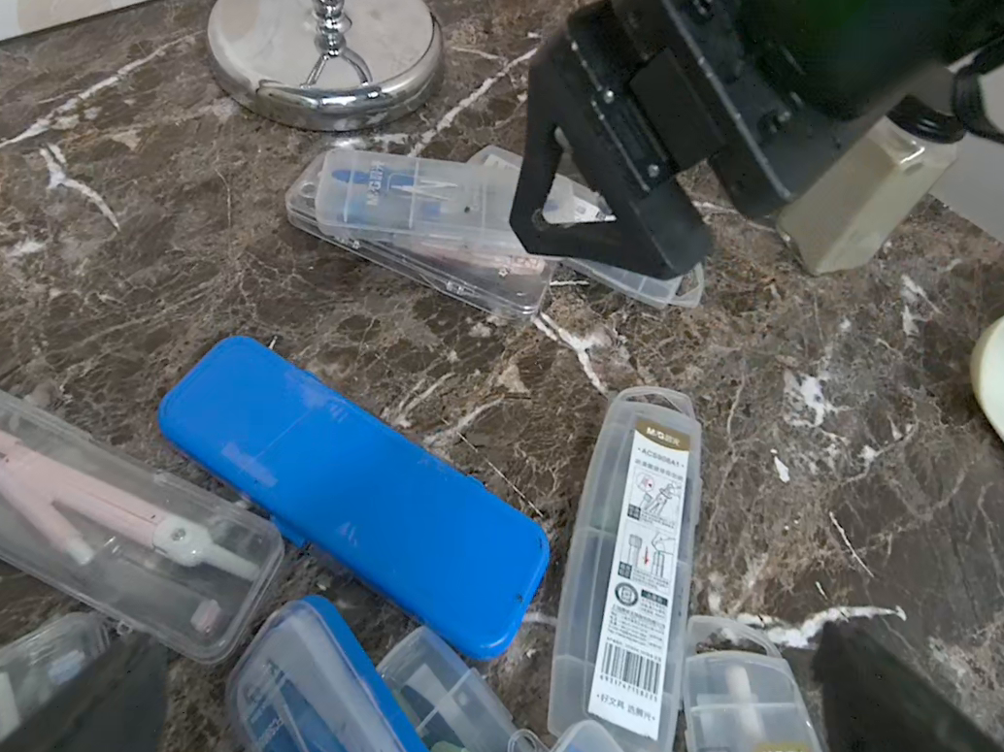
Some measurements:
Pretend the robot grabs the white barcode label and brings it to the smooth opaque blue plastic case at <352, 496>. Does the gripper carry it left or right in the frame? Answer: left
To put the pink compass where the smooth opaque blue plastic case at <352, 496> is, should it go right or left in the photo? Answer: right
